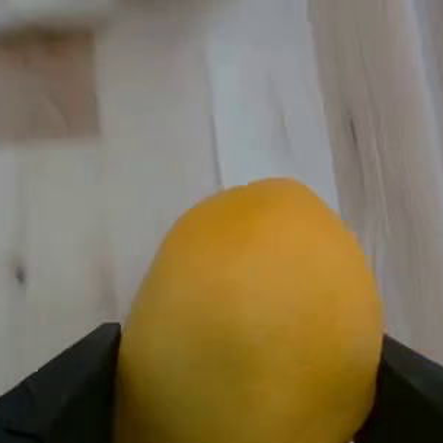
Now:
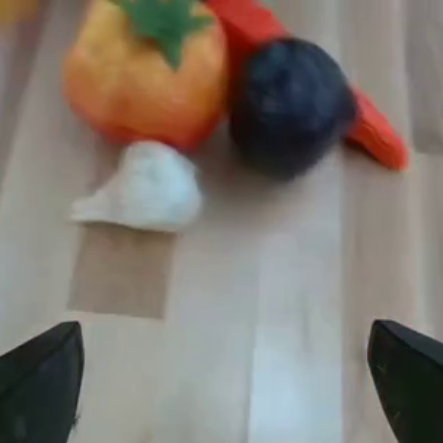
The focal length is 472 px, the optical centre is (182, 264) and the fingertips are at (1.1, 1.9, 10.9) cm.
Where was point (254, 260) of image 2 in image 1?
[198, 41]
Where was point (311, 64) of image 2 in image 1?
out of view
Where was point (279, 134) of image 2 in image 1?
out of view
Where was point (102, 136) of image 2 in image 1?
out of view
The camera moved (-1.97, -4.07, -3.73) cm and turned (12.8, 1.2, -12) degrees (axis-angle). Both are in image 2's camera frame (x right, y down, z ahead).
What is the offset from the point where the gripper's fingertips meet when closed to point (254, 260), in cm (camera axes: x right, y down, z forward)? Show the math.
In image 1: (198, 41)
Lens distortion: small
Without the rotation = (198, 41) rotated by (-12.8, -1.2, 12) degrees = (219, 165)
Shift in y = 165 − 260 = -95 px
Pixels from centre = 165 − 264 = -99 px
Depth = (focal length × move down − pixels from centre × move ahead) ÷ shift = (472 × (-4.07) − (-99) × (-3.73)) ÷ (-95) = (-1921.04 − 369.27) ÷ (-95) = -2290.31 ÷ (-95) = 24.1 cm
Right of the camera = (x − centre x) × depth ÷ focal length = (254 − 182) × 24.1 ÷ 472 = 3.7 cm
Down from the camera = (y − centre y) × depth ÷ focal length = (260 − 264) × 24.1 ÷ 472 = -0.2 cm
From the fingertips = (right, down, depth) − fingertips = (3.7, -0.2, 24.1) − (1.1, 1.9, 10.9) = (2.6, -2.1, 13.2) cm
Between the fingers? no
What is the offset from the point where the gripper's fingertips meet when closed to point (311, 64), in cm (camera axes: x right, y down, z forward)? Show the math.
In image 1: out of view, so can't triangulate
Estimated depth ≈ 20.7 cm
Right of the camera = (x − centre x) × depth ÷ focal length = (311 − 182) × 20.7 ÷ 472 = 5.7 cm
Down from the camera = (y − centre y) × depth ÷ focal length = (64 − 264) × 20.7 ÷ 472 = -8.8 cm
From the fingertips = (right, down, depth) − fingertips = (5.7, -8.8, 20.7) − (1.1, 1.9, 10.9) = (4.6, -10.7, 9.8) cm
Between the fingers? no
